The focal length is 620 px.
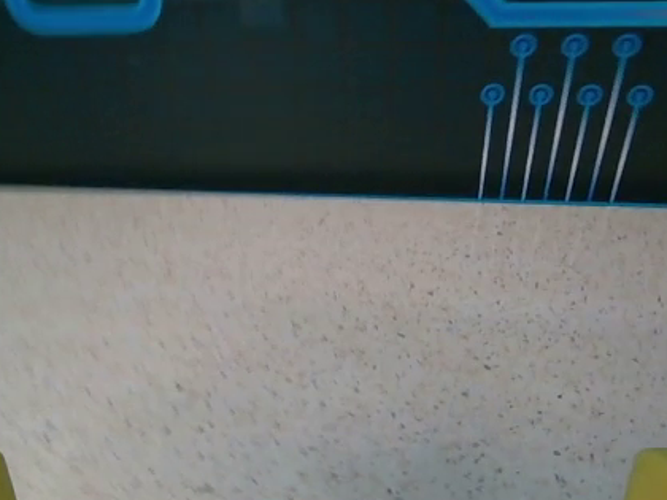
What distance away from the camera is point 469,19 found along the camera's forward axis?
46.1 centimetres

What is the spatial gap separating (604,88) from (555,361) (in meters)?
0.225

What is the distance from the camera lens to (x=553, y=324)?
16.17 inches

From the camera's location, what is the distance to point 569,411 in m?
0.357

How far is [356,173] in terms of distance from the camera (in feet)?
1.797

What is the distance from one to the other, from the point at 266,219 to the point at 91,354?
181 mm

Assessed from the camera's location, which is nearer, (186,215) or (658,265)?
(658,265)

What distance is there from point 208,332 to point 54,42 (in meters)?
0.287

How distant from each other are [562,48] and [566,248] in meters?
0.149

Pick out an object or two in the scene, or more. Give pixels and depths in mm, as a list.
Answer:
- dark back wall (275, 100): 516 mm

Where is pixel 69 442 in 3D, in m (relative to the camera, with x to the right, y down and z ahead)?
(-0.152, 0.110, 0.349)

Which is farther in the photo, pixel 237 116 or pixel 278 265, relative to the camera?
pixel 237 116

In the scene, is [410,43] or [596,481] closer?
[596,481]

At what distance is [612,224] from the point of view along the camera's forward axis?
1.619 ft

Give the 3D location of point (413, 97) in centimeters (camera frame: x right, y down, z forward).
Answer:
(6.4, -12.2, 50.1)

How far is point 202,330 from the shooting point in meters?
0.418

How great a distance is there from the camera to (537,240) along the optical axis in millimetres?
481

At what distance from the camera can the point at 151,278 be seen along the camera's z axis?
46.3 cm
